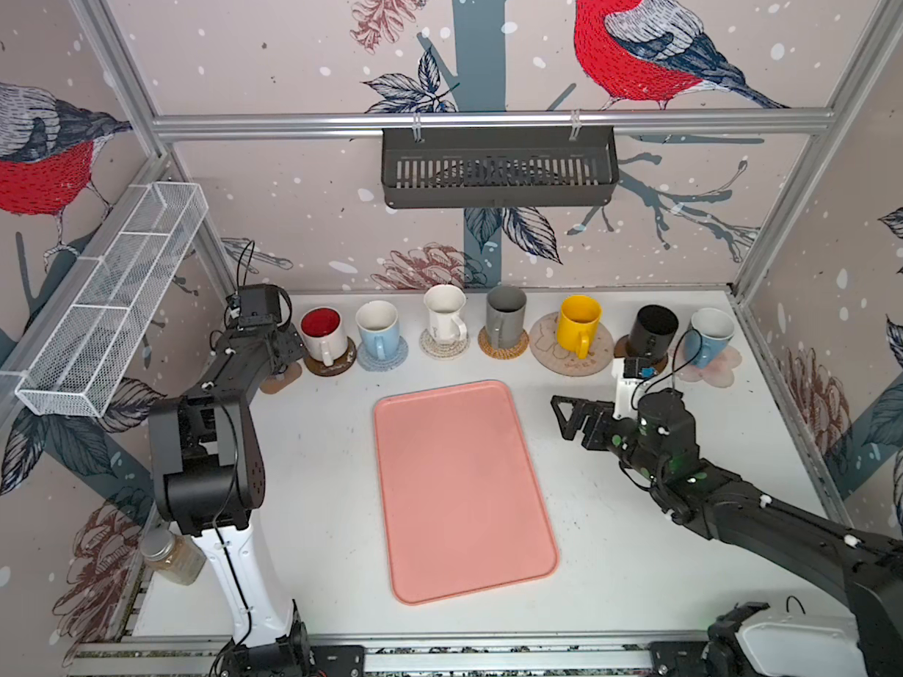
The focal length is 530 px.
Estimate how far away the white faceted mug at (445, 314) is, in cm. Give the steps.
Physical span ≈ 12.2 cm
Edges: (445, 283), (445, 344)
Span in the image = 344 - 283 = 61 px
Distance = focal length · physical span / span in the image = 530 · 12.2 / 61 = 106.0 cm
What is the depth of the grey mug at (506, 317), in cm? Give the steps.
Physical span ≈ 13.0 cm
Edges: (506, 285), (506, 349)
Span in the image = 349 - 285 = 64 px
Distance = focal length · physical span / span in the image = 530 · 13.0 / 64 = 107.7 cm
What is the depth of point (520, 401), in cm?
104.4
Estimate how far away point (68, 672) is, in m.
0.76
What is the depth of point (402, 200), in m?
0.94
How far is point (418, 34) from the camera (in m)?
0.87
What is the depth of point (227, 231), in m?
1.15
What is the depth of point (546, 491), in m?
0.92
